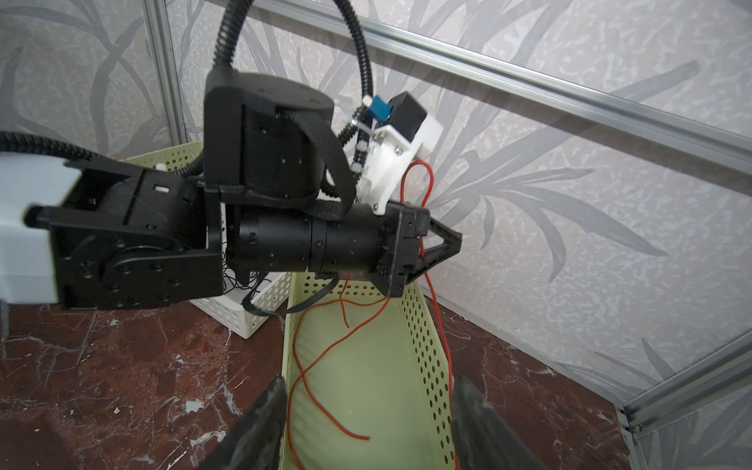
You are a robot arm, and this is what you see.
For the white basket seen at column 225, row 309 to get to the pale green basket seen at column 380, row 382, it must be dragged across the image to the right.
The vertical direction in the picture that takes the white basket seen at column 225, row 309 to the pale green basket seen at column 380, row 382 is down.
